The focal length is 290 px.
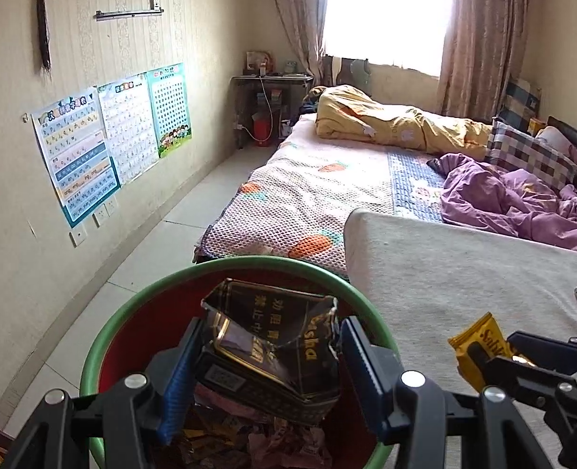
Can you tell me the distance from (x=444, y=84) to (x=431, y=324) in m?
2.740

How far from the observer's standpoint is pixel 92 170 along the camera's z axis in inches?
45.71

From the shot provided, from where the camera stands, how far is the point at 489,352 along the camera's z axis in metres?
0.124

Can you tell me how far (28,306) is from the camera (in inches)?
33.44

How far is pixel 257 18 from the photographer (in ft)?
7.474

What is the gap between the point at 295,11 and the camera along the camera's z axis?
6.886 feet

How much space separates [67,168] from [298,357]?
1377mm

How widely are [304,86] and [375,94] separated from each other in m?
0.688

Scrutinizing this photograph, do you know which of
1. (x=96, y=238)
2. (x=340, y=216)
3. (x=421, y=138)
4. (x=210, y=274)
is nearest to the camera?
(x=210, y=274)

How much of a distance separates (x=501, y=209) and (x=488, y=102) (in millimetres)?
1855

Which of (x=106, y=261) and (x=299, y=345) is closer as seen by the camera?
(x=299, y=345)

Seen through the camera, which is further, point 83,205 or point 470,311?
point 83,205

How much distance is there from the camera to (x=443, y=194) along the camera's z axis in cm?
112.7

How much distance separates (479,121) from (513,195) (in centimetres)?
171.5

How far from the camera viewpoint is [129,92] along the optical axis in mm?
1258

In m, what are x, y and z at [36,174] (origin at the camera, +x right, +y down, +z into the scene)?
(-1.012, -0.262, 0.841)

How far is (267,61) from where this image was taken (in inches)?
98.81

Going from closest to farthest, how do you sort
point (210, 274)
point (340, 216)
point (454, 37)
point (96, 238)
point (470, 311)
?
point (210, 274) → point (470, 311) → point (340, 216) → point (96, 238) → point (454, 37)

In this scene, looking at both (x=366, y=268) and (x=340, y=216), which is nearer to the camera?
(x=366, y=268)

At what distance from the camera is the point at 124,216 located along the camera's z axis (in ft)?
4.779

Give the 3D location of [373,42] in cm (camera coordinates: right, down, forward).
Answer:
(79.5, -178.0, 219.7)

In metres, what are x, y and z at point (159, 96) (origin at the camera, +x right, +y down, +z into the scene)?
(-0.766, -0.846, 1.510)

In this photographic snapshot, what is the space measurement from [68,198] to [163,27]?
45.44 inches
